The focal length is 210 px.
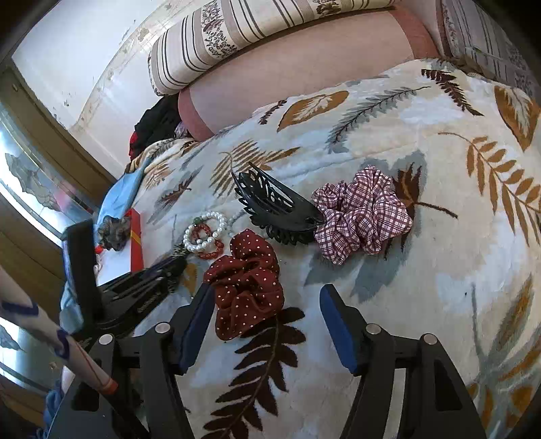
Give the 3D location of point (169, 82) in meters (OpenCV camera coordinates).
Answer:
(-0.275, -0.428, 0.425)

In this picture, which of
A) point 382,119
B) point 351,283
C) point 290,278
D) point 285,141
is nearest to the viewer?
point 351,283

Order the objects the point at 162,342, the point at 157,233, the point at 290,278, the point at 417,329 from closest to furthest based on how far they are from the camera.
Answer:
the point at 162,342 < the point at 417,329 < the point at 290,278 < the point at 157,233

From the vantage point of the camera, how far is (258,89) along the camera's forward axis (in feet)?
1.470

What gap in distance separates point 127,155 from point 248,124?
3.496 feet

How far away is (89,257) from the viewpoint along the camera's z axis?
12.3 cm

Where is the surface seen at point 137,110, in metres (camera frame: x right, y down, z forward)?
(-0.660, -0.623, 0.766)

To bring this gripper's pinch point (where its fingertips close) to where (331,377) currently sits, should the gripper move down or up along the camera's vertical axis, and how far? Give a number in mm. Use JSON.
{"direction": "down", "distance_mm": 60}

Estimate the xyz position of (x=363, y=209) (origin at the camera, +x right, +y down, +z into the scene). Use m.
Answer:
(0.070, -0.017, 0.139)

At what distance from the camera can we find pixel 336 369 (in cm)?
11.1

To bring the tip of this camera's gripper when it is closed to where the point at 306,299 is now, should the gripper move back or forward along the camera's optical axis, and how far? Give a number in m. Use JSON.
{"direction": "forward", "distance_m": 0.025}

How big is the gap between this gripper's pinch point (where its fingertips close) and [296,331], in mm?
44

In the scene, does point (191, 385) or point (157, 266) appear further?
point (157, 266)

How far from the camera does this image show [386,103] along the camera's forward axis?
235mm

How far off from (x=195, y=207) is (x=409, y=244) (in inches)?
11.38

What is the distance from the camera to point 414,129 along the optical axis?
0.182 meters

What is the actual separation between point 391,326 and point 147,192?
0.621 m

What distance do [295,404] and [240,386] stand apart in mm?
47

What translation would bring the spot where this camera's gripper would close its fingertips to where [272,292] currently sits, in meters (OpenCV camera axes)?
(0.002, 0.005, 0.012)

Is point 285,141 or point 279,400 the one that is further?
point 285,141

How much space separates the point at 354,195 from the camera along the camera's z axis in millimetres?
152

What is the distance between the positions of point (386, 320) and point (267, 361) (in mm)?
92

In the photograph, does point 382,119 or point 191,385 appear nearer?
point 191,385

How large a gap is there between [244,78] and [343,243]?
51.1cm

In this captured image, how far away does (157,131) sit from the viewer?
0.659 meters

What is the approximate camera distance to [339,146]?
23.4 cm

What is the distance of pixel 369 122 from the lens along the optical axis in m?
0.232
